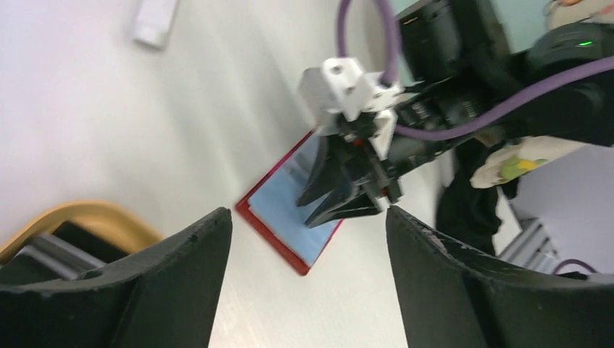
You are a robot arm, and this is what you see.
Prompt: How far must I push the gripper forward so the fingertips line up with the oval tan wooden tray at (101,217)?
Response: 48 mm

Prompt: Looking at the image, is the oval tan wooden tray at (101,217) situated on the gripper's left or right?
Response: left

